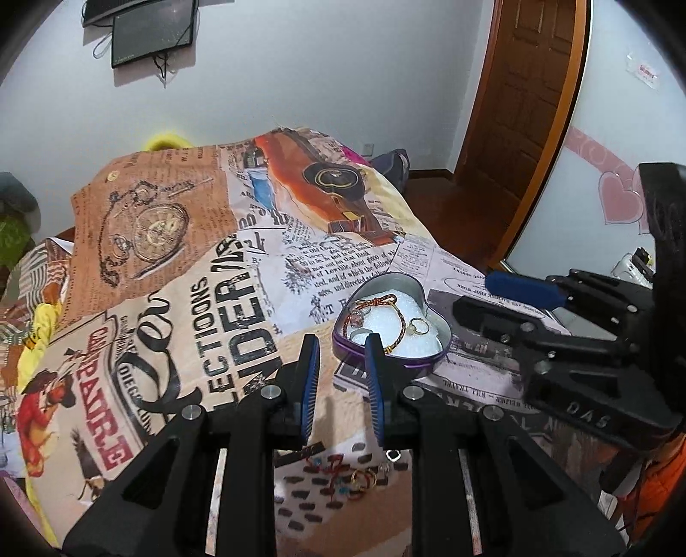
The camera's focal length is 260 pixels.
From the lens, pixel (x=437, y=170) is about 202 cm away.
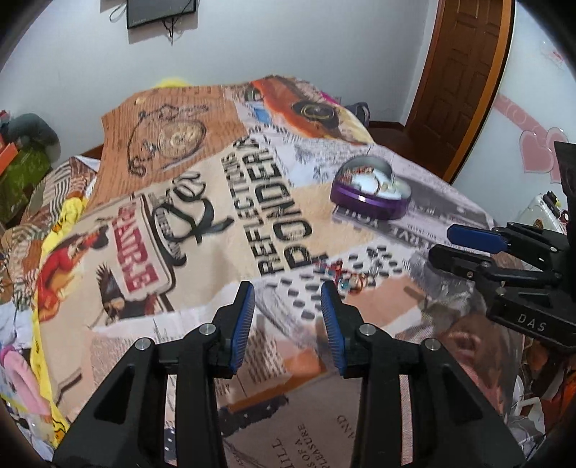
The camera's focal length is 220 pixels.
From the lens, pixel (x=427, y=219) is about 25 cm away.
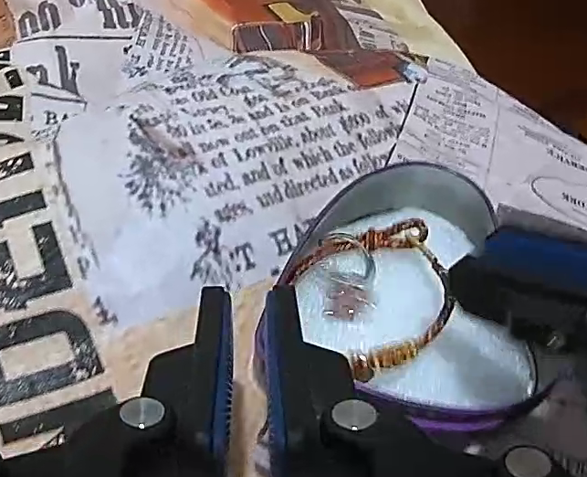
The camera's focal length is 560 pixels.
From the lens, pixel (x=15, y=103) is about 24 cm away.
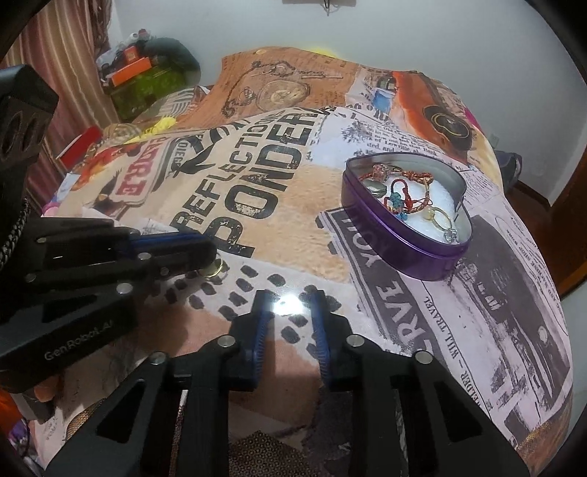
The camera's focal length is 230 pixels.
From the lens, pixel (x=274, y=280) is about 13 cm away.
